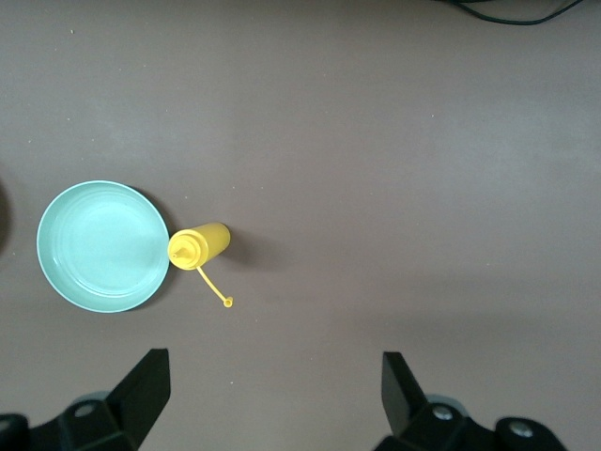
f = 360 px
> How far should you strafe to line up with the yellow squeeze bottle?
11.2cm to the left
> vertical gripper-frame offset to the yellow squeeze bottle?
0.9cm up
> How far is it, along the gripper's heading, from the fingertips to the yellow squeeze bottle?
About 25.3cm
